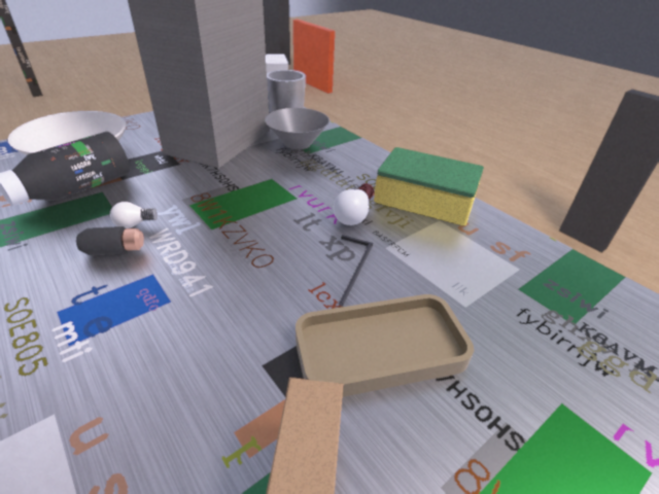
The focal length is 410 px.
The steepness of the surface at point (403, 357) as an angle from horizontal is 0°.
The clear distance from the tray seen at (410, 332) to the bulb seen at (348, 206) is 10.1 cm.
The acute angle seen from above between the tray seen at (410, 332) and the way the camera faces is 75°.
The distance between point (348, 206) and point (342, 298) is 9.7 cm.
